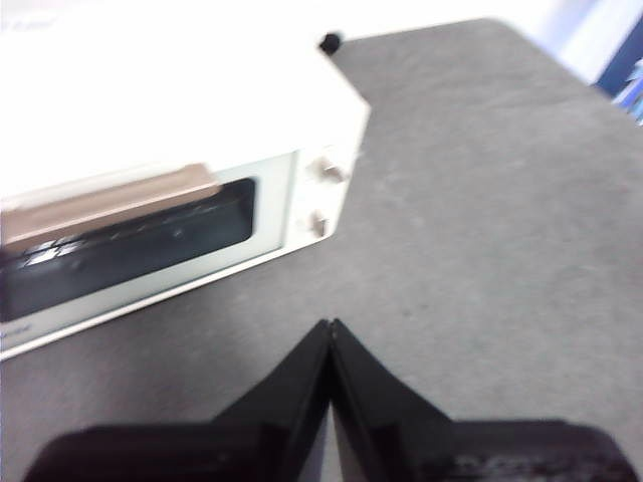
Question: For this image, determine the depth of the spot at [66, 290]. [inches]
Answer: 14.8

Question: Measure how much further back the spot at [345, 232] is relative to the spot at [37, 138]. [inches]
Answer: 10.1

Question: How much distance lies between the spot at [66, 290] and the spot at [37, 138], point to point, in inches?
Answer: 5.1

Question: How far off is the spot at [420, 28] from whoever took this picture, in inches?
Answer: 36.5

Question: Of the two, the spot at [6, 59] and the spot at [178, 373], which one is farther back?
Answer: spot at [178, 373]

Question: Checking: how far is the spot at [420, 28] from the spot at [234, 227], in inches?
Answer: 27.8

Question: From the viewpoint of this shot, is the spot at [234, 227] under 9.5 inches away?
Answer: no

